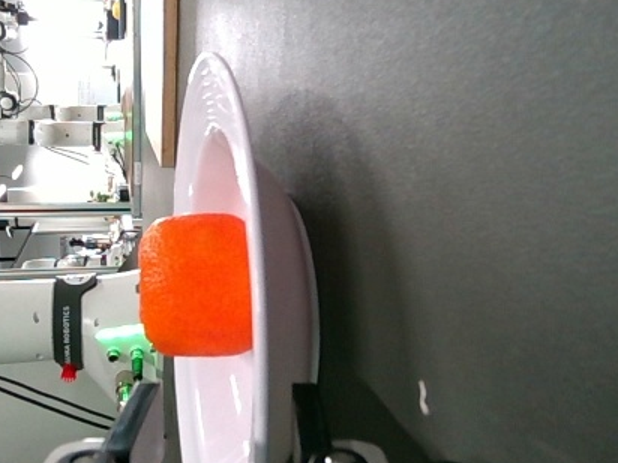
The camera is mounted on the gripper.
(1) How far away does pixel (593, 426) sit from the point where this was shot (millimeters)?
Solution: 95 millimeters
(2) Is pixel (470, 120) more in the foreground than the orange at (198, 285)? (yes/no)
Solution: yes
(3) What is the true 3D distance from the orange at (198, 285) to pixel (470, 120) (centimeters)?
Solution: 13.4 centimeters
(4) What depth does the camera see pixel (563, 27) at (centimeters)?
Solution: 9.8 centimeters
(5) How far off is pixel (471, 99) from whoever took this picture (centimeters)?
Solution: 12.2 centimeters
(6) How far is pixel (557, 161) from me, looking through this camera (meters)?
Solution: 0.101 meters
